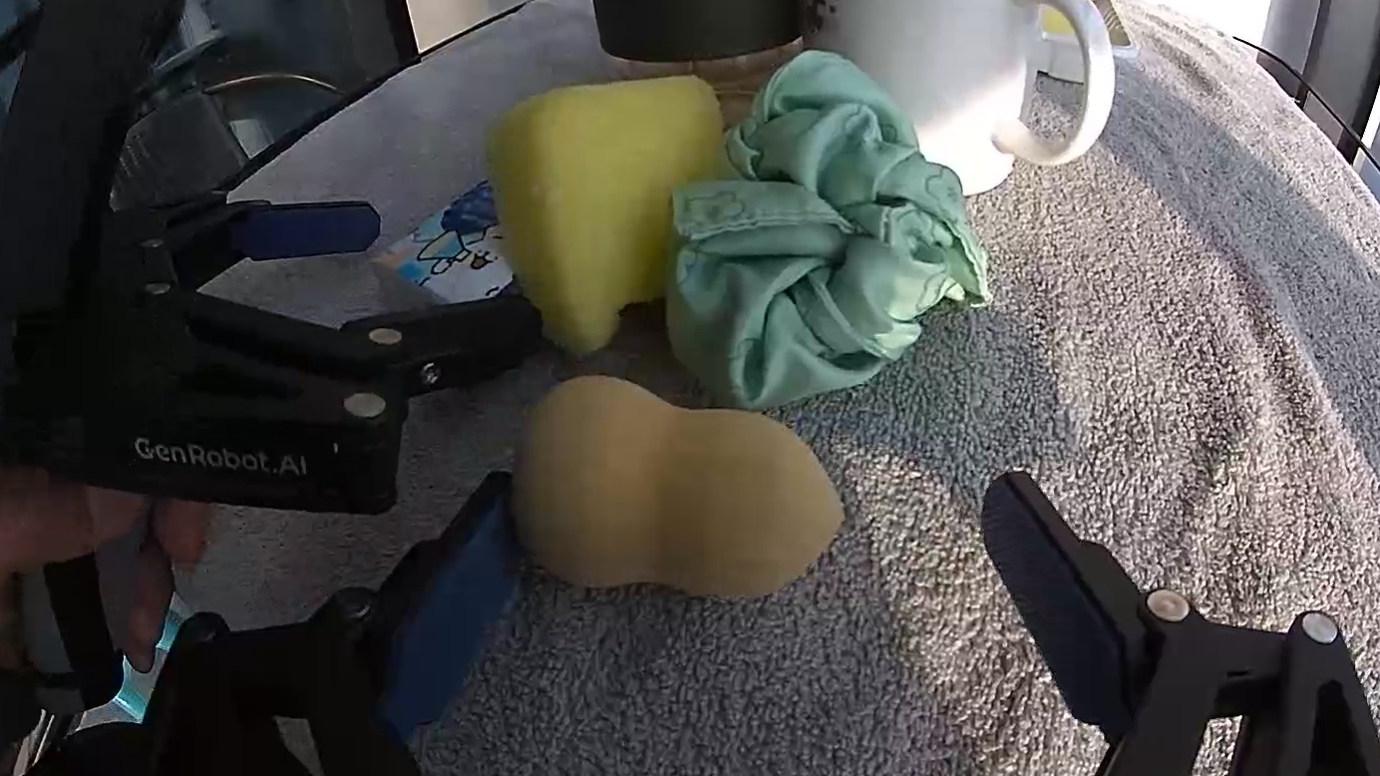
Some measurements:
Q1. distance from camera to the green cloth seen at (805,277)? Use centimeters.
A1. about 12.6 centimeters

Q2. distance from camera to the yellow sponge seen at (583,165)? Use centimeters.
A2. about 12.8 centimeters

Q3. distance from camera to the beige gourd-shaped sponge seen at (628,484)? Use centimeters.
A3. about 9.4 centimeters

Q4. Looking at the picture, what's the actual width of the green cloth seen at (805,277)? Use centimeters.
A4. about 7.0 centimeters

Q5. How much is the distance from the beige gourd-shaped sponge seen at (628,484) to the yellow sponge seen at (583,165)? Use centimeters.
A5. about 7.1 centimeters

